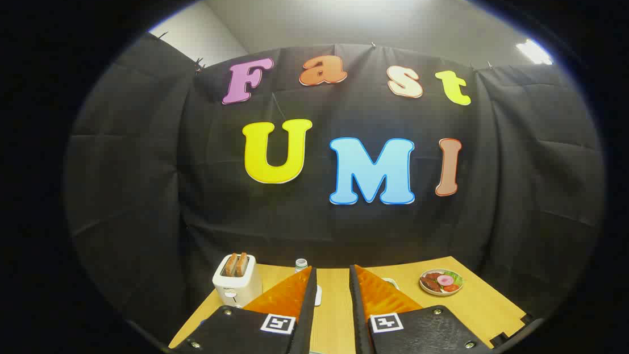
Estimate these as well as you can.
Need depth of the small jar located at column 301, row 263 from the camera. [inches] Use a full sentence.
The small jar located at column 301, row 263 lies at roughly 21.3 in from the camera.
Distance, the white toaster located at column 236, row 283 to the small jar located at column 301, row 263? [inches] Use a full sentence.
The distance separating the white toaster located at column 236, row 283 and the small jar located at column 301, row 263 is roughly 8.9 in.
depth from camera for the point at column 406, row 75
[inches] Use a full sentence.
The camera sees the point at column 406, row 75 at a depth of 27.0 in.
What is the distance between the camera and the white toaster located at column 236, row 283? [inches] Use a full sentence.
In camera coordinates, the white toaster located at column 236, row 283 has a depth of 16.2 in.
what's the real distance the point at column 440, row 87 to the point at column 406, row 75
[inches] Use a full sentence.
The vector from the point at column 440, row 87 to the point at column 406, row 75 has a length of 7.7 in.
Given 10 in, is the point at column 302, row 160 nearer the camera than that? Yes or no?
no
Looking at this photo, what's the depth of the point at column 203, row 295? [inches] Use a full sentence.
The point at column 203, row 295 has a depth from the camera of 27.4 in.
